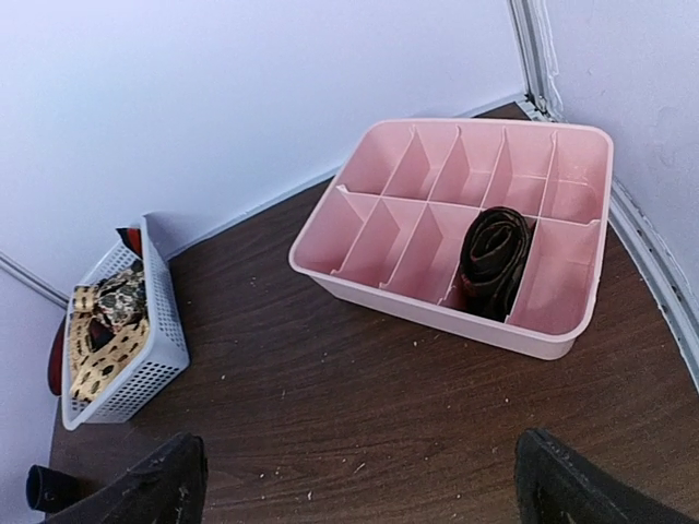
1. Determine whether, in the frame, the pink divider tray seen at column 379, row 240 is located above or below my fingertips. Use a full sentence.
In the frame, the pink divider tray seen at column 379, row 240 is above the fingertips.
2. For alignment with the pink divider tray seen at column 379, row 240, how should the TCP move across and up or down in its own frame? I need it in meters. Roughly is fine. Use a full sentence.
The sideways and vertical offset from the gripper's axis to the pink divider tray seen at column 379, row 240 is 0.03 m right and 0.06 m down.
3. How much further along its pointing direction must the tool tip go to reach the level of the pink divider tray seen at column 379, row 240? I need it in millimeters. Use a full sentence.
Along the tool axis, the pink divider tray seen at column 379, row 240 sits beyond the tool tip by 337 mm.
